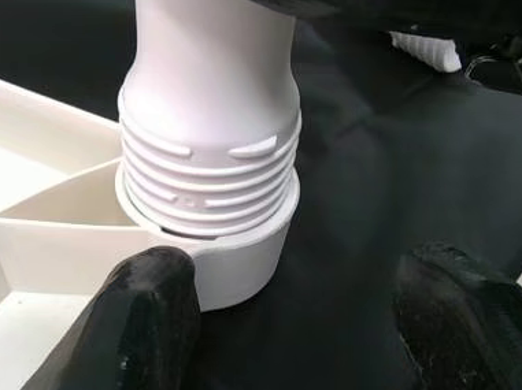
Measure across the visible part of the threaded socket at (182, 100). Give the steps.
Real span ≈ 4.3 cm
Opposite edges: (118, 98), (299, 104)
Apparent span = √((299 - 118)² + (104 - 98)²) = 181 px
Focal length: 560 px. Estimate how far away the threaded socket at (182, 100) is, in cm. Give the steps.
Depth = focal length · real span / apparent span = 560 · 4.3 / 181 = 13.3 cm
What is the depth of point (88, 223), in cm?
16.8
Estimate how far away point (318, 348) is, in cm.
18.0
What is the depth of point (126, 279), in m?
0.10
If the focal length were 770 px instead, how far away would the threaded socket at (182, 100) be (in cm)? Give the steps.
Depth = focal length · real span / apparent span = 770 · 4.3 / 181 = 18.3 cm
